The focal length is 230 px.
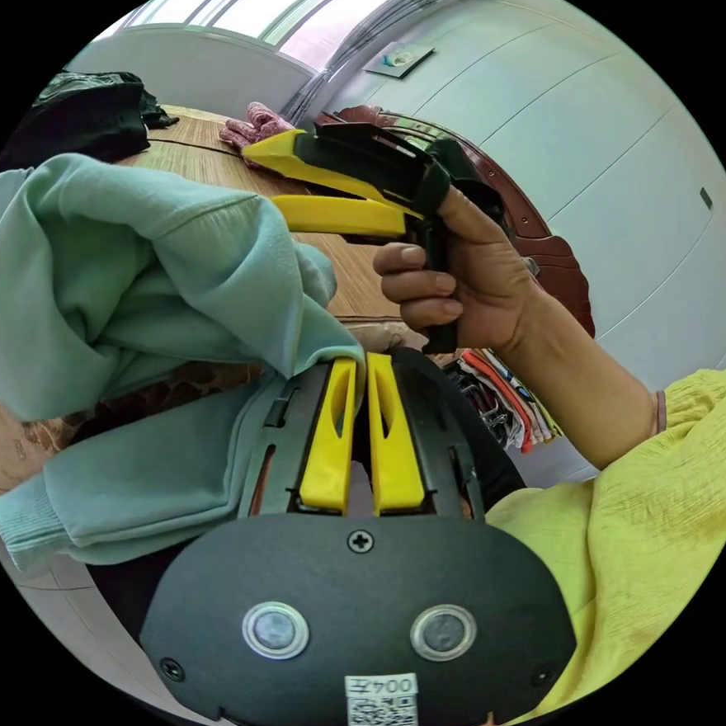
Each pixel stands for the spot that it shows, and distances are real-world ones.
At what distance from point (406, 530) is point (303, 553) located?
0.026 metres

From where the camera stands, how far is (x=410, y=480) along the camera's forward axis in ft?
0.223

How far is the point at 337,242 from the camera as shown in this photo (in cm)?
59.7

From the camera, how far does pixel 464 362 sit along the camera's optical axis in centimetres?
82.9

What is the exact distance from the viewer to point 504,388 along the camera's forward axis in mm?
744

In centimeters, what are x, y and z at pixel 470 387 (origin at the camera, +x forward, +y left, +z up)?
(83.4, -41.2, -9.3)

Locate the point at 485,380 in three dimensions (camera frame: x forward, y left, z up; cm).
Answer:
(79.2, -45.4, -6.6)

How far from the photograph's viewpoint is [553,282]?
92.3 cm

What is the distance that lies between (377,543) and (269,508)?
0.108ft

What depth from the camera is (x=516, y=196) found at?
93.3 cm

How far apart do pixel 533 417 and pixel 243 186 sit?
118.0 centimetres

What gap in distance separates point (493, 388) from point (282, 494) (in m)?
0.880

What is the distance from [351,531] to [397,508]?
0.74 inches

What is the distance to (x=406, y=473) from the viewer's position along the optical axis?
0.070m

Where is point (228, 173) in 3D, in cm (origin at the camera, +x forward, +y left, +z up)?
(45.2, 37.8, 53.1)

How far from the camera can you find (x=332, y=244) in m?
0.565

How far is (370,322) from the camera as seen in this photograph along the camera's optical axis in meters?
0.442
